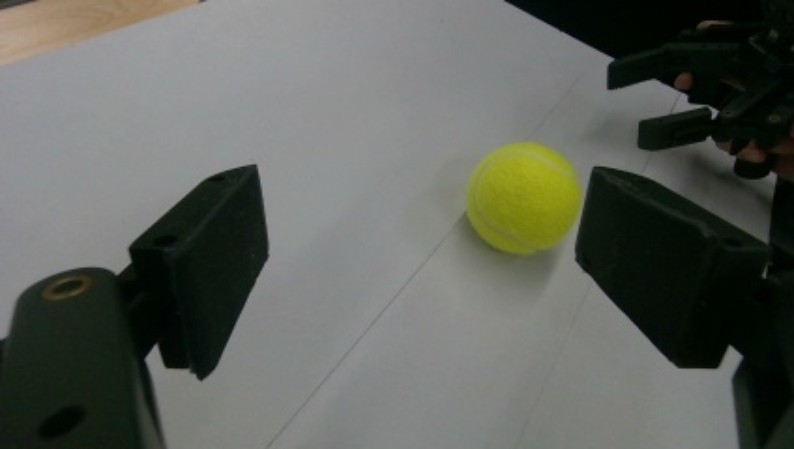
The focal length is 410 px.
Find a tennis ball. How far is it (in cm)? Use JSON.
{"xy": [521, 191], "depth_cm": 21.7}
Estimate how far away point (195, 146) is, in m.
0.26
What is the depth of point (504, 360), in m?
0.22
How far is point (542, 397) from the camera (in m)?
0.21
